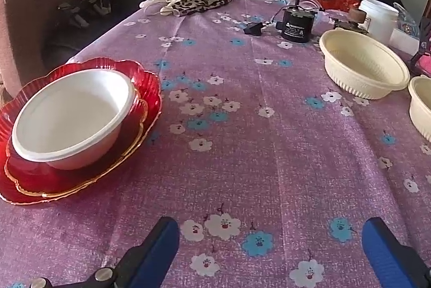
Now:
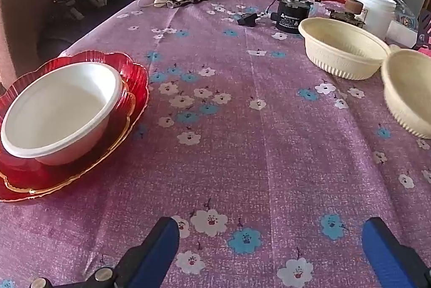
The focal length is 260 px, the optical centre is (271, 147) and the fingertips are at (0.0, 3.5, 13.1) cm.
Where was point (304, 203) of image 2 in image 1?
[314, 207]
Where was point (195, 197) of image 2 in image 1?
[208, 201]
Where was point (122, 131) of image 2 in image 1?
[135, 137]
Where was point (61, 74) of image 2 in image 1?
[72, 80]
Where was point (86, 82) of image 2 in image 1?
[97, 88]
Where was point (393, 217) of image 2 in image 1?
[399, 220]
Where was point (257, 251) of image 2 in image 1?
[270, 254]
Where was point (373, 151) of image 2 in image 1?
[378, 157]
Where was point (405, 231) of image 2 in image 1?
[410, 233]
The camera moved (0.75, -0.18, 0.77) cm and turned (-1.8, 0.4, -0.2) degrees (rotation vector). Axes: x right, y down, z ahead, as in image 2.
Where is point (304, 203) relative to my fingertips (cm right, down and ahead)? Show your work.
Same point in image 1: (314, 207)
Lens distortion: small
Without the rotation = (314, 207) rotated by (1.8, -0.4, 0.2) degrees = (312, 199)
Disparity in x = 312 - 304 = 8 px, too small to triangulate
Depth ≈ 20.9 cm
Right of the camera ≈ 2.8 cm
Down from the camera ≈ 4.6 cm
Offset = (right, down, depth) - fingertips = (2.8, 4.6, 20.9) - (0.0, 3.5, 13.1) = (2.8, 1.1, 7.8) cm
Is that point where the fingertips would close? no
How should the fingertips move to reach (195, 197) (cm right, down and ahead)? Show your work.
Same point in image 1: (208, 201)
Lens distortion: too large to triangulate
Depth ≈ 19.6 cm
Right of the camera ≈ -6.0 cm
Down from the camera ≈ 3.9 cm
Offset = (right, down, depth) - fingertips = (-6.0, 3.9, 19.6) - (0.0, 3.5, 13.1) = (-6.0, 0.4, 6.5) cm
Is that point where the fingertips would close? no
